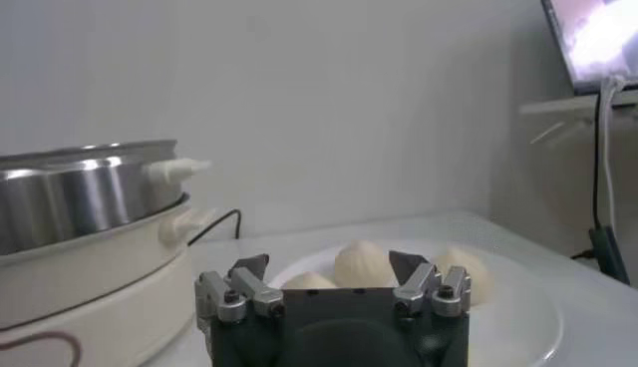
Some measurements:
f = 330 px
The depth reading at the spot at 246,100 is 67cm.
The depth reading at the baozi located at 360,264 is 46cm.
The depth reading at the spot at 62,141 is 63cm.
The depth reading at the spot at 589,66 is 64cm.
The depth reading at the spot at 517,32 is 73cm.
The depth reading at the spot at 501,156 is 76cm.
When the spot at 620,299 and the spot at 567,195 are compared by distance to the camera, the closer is the spot at 620,299.
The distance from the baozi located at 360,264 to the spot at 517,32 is 66cm.
